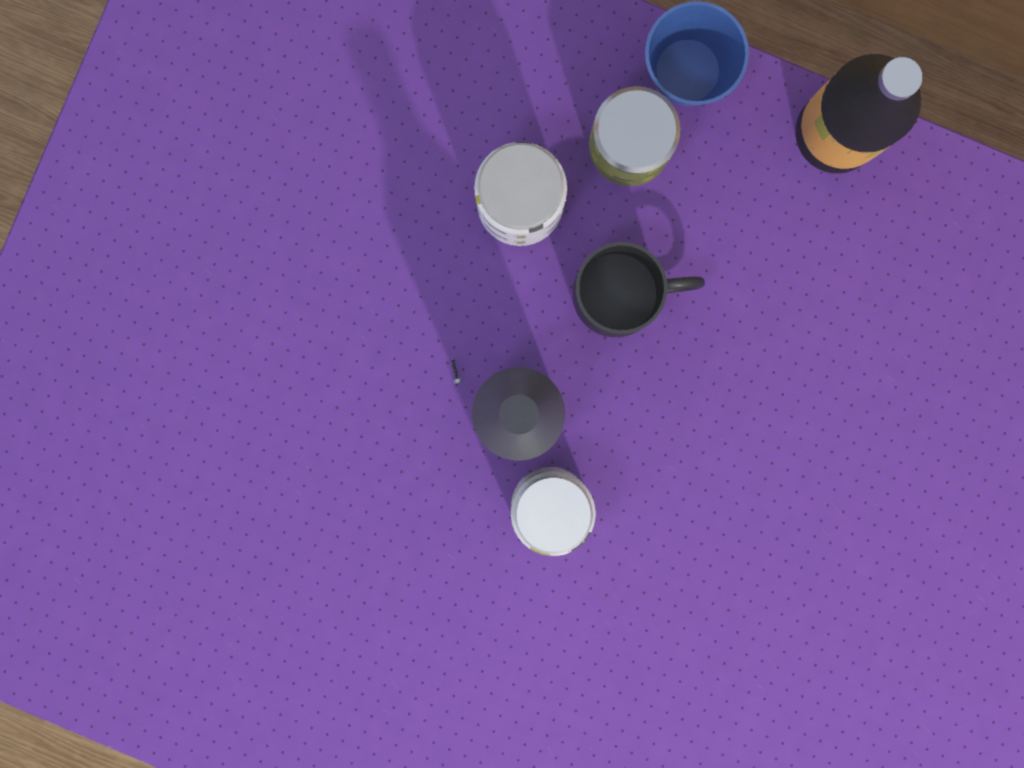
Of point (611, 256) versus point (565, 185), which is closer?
point (565, 185)

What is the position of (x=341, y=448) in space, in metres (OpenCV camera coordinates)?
(-0.154, 0.058, 1.792)

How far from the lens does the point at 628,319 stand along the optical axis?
1.789 m

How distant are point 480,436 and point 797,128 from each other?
16.99 inches

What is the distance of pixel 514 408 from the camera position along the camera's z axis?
1.491 metres

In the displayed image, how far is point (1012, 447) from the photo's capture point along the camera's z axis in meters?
1.792

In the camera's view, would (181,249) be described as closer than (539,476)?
No

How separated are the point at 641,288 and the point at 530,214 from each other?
185 millimetres

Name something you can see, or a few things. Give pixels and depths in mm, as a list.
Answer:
- cup (696, 53): 1791 mm
- bottle (859, 112): 1575 mm

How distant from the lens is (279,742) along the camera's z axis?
1789mm

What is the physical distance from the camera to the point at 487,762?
1.789m

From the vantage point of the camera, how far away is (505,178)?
164.5 centimetres

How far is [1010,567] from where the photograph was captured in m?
1.791

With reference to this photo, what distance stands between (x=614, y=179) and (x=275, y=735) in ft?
1.924

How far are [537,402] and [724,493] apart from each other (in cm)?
30.2

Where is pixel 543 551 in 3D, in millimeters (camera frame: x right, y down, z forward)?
(26, 139, 1642)

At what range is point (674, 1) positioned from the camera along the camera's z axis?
8.381 feet
